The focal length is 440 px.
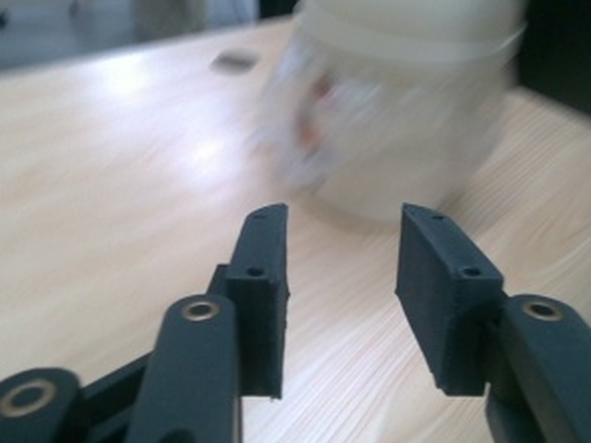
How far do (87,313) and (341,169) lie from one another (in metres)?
0.17

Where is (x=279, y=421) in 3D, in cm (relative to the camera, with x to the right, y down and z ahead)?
(-0.8, 9.9, 21.6)

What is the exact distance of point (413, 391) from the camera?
23.4cm

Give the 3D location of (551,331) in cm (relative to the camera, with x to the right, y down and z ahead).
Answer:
(3.8, 1.6, 6.4)

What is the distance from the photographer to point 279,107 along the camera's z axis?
0.962 feet

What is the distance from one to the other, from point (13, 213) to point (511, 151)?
0.43 meters

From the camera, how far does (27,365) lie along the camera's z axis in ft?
0.73

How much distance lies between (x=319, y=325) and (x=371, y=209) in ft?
0.31

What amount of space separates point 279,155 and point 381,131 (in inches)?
3.40

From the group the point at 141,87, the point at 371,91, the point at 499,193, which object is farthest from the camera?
the point at 141,87

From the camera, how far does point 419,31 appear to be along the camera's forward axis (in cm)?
22.1

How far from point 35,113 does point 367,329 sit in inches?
13.46

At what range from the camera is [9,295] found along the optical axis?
0.25m

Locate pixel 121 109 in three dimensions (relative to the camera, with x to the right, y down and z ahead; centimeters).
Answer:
(-16.2, -10.5, 40.4)

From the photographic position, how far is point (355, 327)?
0.26 metres

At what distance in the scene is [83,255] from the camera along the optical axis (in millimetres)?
276

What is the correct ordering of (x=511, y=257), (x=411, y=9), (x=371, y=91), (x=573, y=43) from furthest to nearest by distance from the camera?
(x=573, y=43) > (x=511, y=257) > (x=371, y=91) > (x=411, y=9)

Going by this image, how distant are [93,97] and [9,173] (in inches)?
4.90

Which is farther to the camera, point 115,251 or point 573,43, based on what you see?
point 573,43

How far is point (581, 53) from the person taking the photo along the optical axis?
70.7 centimetres

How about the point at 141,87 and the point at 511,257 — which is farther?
the point at 141,87

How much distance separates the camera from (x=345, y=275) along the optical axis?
0.29 meters

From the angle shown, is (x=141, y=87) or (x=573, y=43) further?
(x=573, y=43)
